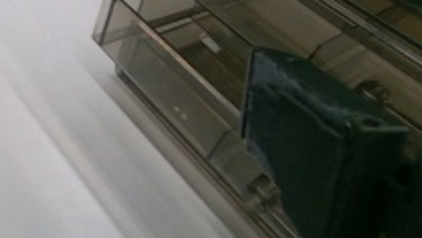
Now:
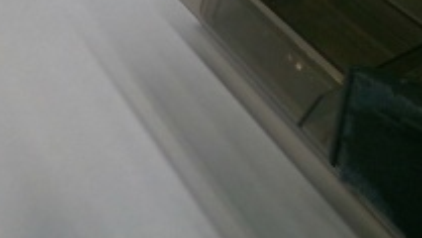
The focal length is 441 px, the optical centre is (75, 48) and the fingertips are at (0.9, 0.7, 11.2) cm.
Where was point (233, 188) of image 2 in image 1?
[152, 219]
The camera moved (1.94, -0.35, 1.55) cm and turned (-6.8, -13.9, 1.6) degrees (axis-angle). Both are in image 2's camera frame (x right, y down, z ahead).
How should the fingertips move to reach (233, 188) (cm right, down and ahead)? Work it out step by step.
Match in image 1: (152, 219)
Lens distortion: small
Corrected for the turn = (152, 219) rotated by (6.8, 13.9, -1.6) degrees = (268, 168)
Parallax in x = 268 - 233 = 35 px
Pixels from centre = 268 - 75 = 193 px
Depth = (focal length * move right - pixels from centre * move ahead) / parallax = (441 * 1.94 - 193 * 1.55) / 35 = (855.54 - 299.15) / 35 = 556.39 / 35 = 15.9 cm
Right of the camera = (x - centre x) * depth / focal length = (233 - 75) * 15.9 / 441 = 5.7 cm
Down from the camera = (y - centre y) * depth / focal length = (188 - 48) * 15.9 / 441 = 5.0 cm
Offset = (right, down, depth) - fingertips = (5.7, 5.0, 15.9) - (0.9, 0.7, 11.2) = (4.8, 4.3, 4.7) cm
Between the fingers? no
